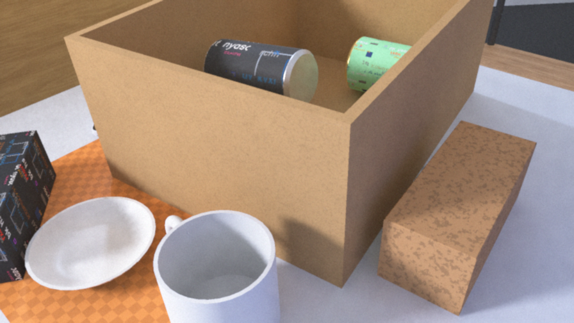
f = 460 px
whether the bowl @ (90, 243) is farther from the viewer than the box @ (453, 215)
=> Yes
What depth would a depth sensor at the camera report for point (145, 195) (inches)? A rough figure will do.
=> 20 inches
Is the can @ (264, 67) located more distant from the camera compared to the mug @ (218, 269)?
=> Yes
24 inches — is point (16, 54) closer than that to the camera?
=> No
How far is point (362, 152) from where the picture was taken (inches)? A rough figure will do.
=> 13 inches
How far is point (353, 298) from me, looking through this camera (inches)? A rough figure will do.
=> 16 inches
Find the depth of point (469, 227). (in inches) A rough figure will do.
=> 14 inches
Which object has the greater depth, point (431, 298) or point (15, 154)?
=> Point (15, 154)
